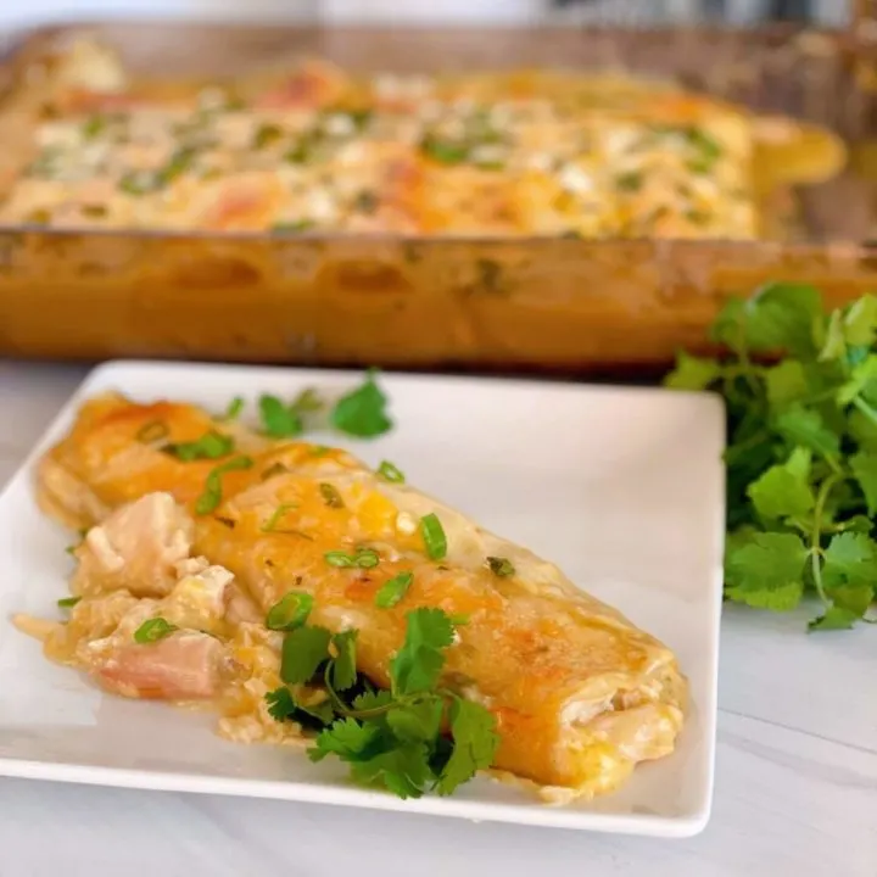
### Using depth, how far is the chunk of chicken at pixel [165, 668] from the cilantro leaf at pixel [469, 744]?
approximately 88 mm

### Quick one: depth of the cilantro leaf at pixel [469, 744]?
approximately 462 mm

### If I drew a straight line from the fresh cilantro bunch at pixel [394, 718] to the stem of cilantro at pixel [819, 534], how long would it be?
approximately 139 mm

### Checking: how far is the stem of cilantro at pixel [819, 534] from my camera right now?
approximately 537 mm

### Find the distance between pixel [601, 439] and pixel [244, 253].
approximately 128 mm

### How far away from the viewer does the chunk of chicken at pixel [165, 668] sit?
approximately 502 mm

